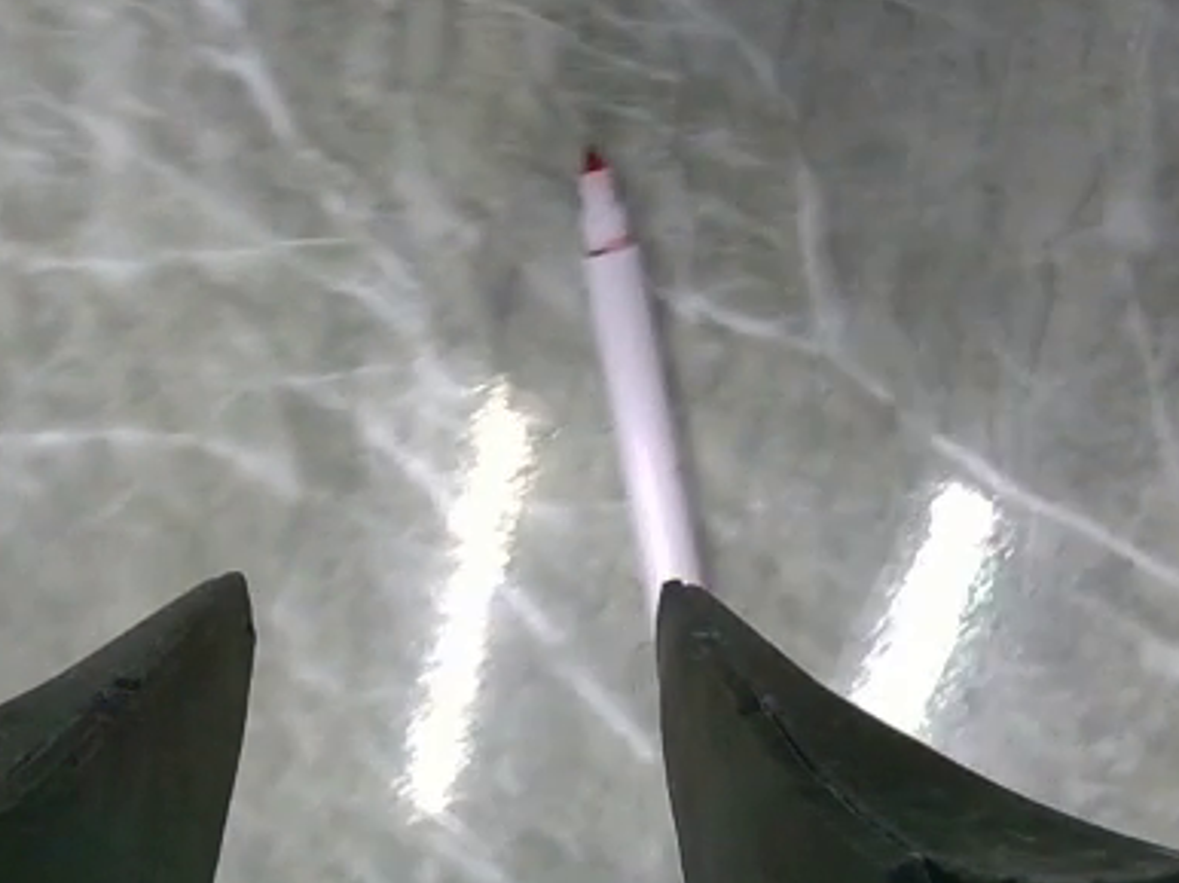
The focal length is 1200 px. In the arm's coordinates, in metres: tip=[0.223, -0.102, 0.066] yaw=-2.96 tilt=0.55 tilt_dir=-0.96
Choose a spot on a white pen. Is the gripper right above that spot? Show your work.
White pen: at (621, 300)
Going straight down, the gripper lands at: (553, 441)
Error right in the image ≈ 0.011 m
Error up in the image ≈ 0.025 m
Image right, in the arm's axes = (cos(yaw), sin(yaw)) = (cos(-2.96), sin(-2.96)) = (-0.984, -0.181)
Image up, in the arm's axes = (-sin(yaw), cos(yaw)) = (0.181, -0.984)
Move = error right × image right + error up × image up = 0.011 × (-0.984, -0.181) + 0.025 × (0.181, -0.984) = (-0.006, -0.027) m
Target = tip + move = (0.223, -0.102) + (-0.006, -0.027) = (0.217, -0.129) m
Length of the move = √((-0.006)² + (-0.027)²) = 0.028 m
Lined up (within 0.02 m)? 0.028 ≥ 0.02, so no
